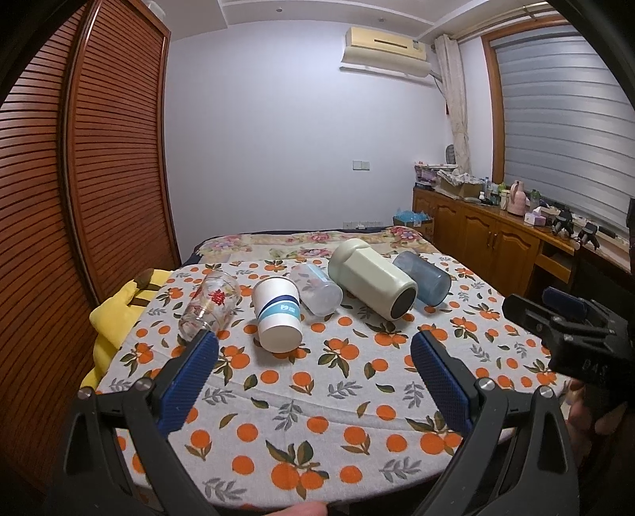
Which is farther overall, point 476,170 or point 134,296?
point 476,170

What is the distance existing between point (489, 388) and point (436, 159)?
2799mm

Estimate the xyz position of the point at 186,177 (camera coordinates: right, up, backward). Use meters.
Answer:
(-1.237, 0.828, -1.992)

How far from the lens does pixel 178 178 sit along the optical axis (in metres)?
1.979

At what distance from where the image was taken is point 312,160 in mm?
2130

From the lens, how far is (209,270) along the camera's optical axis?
19.61 inches

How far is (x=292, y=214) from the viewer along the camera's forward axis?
7.609 feet

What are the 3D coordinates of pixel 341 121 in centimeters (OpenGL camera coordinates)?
(23.8, 133.9, -200.6)

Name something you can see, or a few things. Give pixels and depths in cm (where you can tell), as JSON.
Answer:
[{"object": "slatted wardrobe", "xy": [79, 179]}, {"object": "clear plastic cup", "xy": [316, 290]}, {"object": "yellow cloth", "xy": [115, 310], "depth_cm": 43.3}, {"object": "blue band", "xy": [275, 311]}, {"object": "wooden sideboard", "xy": [488, 238], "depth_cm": 138.3}, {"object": "orange-print cloth", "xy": [318, 405], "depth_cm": 21.8}]

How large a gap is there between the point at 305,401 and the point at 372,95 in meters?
2.522

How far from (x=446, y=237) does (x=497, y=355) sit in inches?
74.01

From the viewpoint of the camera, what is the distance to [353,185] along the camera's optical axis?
2279 mm

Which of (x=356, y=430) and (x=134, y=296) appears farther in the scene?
(x=134, y=296)

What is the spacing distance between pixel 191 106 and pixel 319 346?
2418 millimetres

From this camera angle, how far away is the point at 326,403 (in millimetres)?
223

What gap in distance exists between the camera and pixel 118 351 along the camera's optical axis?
0.822 ft

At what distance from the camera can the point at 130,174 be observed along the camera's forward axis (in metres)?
0.766

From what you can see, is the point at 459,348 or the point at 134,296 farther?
the point at 134,296
